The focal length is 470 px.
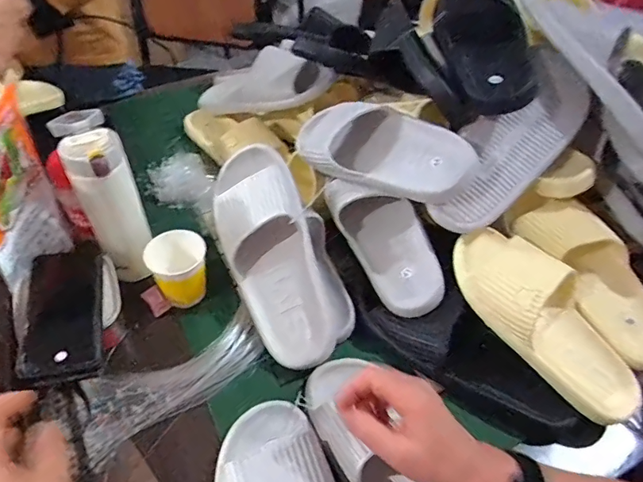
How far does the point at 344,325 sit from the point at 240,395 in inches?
5.65

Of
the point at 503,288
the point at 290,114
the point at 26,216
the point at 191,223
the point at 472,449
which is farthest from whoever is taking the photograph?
the point at 290,114

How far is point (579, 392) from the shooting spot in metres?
0.503

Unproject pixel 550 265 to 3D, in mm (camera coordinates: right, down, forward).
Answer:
(256, 28, 533)

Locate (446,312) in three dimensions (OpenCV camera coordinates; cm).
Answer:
(14.3, 8.2, 54.4)

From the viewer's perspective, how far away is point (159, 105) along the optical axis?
967 mm

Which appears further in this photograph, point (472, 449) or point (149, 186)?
point (149, 186)

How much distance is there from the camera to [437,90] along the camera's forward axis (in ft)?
1.770

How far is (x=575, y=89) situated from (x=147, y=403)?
624mm

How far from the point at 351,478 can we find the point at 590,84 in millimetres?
504

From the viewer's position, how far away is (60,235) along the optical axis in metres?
0.628

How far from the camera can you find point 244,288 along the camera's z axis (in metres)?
0.567

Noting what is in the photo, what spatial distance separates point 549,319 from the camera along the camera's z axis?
541 millimetres

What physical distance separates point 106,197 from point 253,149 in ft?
0.608

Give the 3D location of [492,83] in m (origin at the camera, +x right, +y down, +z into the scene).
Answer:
(0.204, -0.188, 0.561)

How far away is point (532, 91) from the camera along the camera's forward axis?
553 mm

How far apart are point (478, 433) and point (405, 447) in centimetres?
20.0

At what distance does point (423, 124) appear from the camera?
1.863ft

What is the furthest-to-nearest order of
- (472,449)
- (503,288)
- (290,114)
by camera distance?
(290,114)
(503,288)
(472,449)

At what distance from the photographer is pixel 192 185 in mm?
735

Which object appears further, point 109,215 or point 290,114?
point 290,114

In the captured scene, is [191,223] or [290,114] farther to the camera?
[290,114]

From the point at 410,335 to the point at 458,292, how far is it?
7.5 cm
